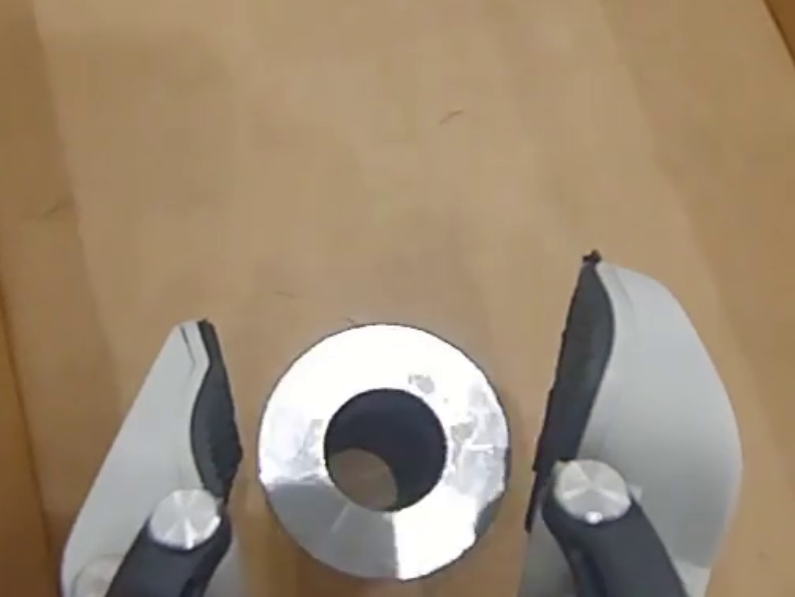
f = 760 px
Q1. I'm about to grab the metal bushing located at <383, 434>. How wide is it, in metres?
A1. 0.036 metres

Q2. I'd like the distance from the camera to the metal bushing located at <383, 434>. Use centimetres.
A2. 12.2 centimetres

